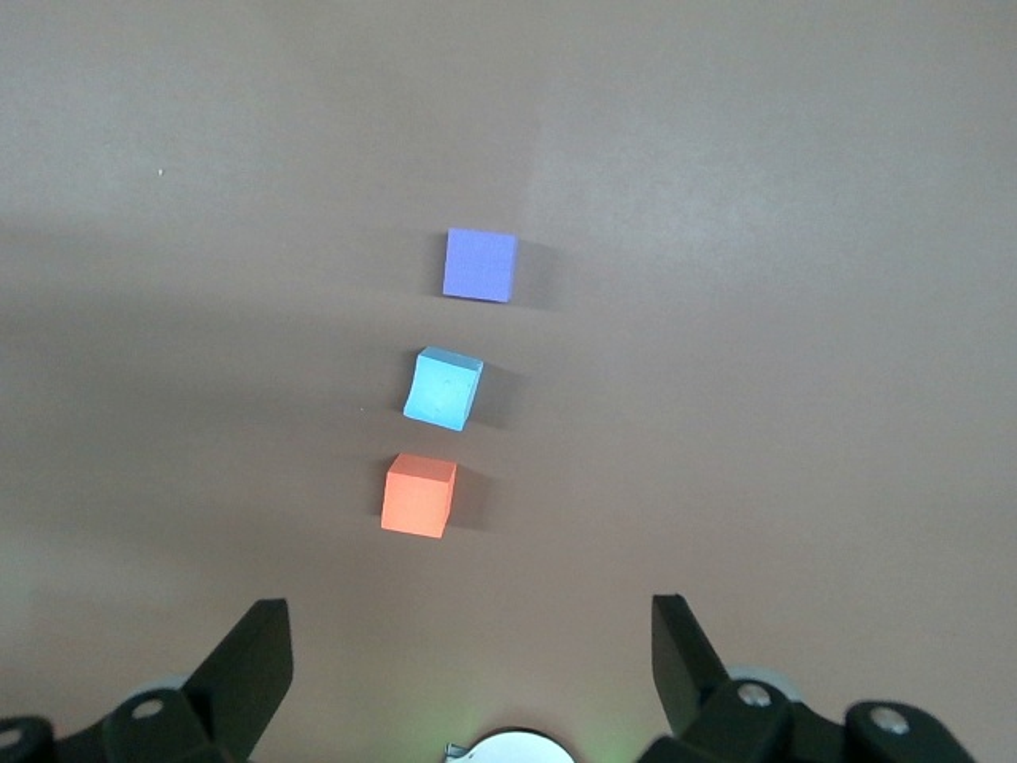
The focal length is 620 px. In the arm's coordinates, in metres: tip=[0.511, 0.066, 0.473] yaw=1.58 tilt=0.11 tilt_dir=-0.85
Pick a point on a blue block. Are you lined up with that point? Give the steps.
Blue block: pixel (447, 377)
Going straight down, the gripper lands at: (535, 355)
Gap right in the picture ≈ -0.082 m
Gap up in the picture ≈ -0.013 m
Picture right, in the arm's axes = (cos(yaw), sin(yaw)) = (cos(1.58), sin(1.58)) = (-0.009, 1.000)
Picture up, in the arm's axes = (-sin(yaw), cos(yaw)) = (-1.000, -0.009)
Move = gap right · picture right + gap up · picture up = -0.082 · (-0.009, 1.000) + (-0.013) · (-1.000, -0.009) = (0.014, -0.082) m
Goal = tip + move = (0.511, 0.066) + (0.014, -0.082) = (0.525, -0.016) m
Length of the move = √(0.014² + (-0.082)²) = 0.083 m
Lined up (within 0.02 m)? 0.083 ≥ 0.02, so no
